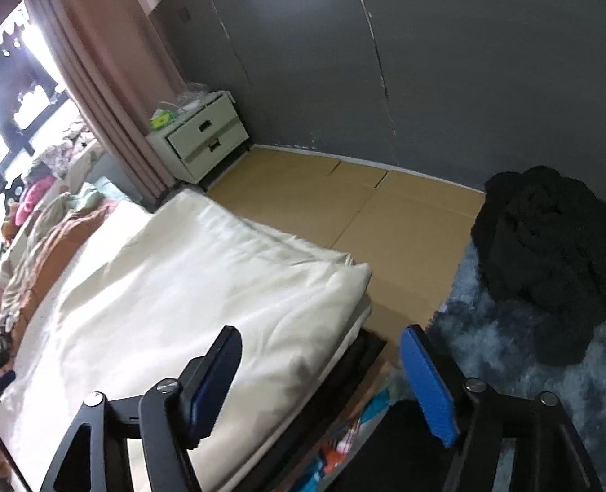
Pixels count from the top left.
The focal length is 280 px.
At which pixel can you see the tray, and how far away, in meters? I'd need a view that shows the tray, and this one doesn't.
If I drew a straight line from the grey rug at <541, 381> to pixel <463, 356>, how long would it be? 0.235 m
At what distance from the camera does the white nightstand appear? 1.301 m
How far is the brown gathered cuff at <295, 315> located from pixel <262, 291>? The camera can't see the brown gathered cuff from here.
